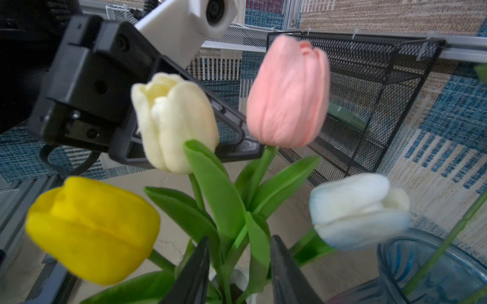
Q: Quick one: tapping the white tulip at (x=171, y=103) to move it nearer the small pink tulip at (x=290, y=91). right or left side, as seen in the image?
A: Left.
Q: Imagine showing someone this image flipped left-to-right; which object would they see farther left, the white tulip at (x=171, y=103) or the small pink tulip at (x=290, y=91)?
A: The small pink tulip.
